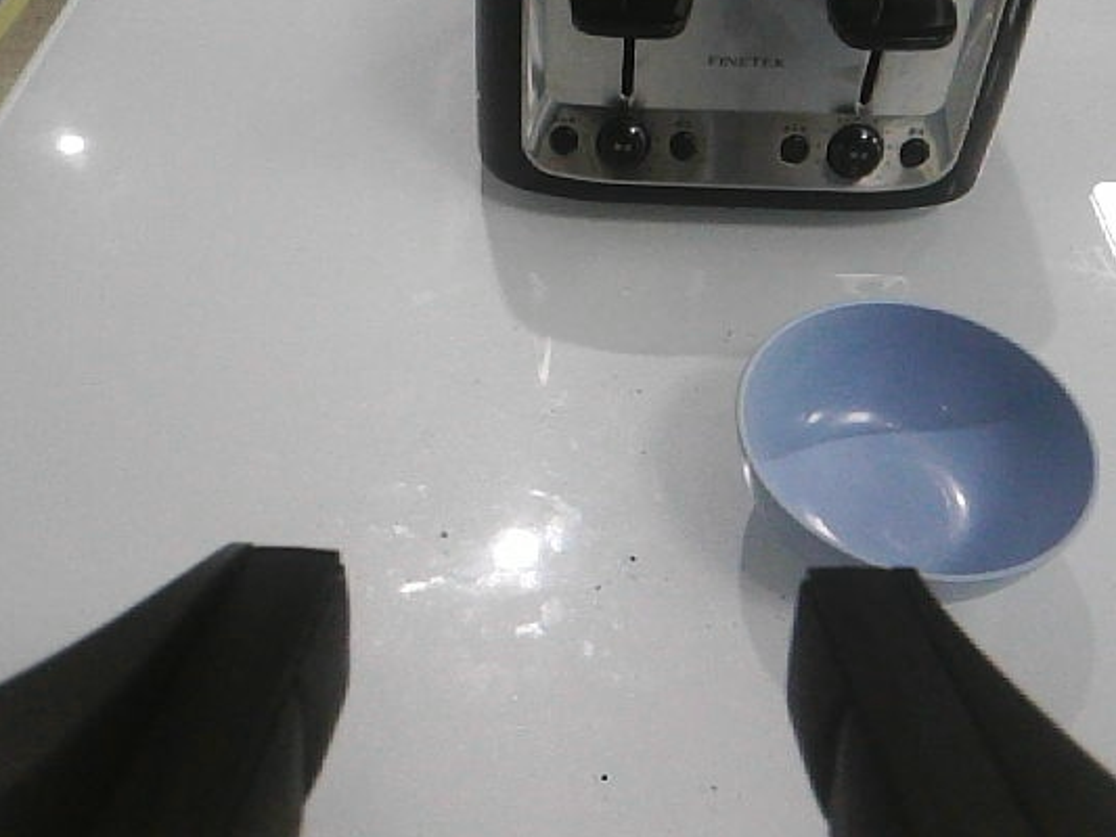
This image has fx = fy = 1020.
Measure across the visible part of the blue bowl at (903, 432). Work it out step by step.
Actual size ≈ 13.1 cm
Opposite edges: (739, 399), (1094, 482)
Size in the image = √((1094 - 739)² + (482 - 399)²) = 365 px
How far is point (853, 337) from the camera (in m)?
0.437
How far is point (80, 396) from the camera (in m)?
0.465
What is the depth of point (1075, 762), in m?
0.081
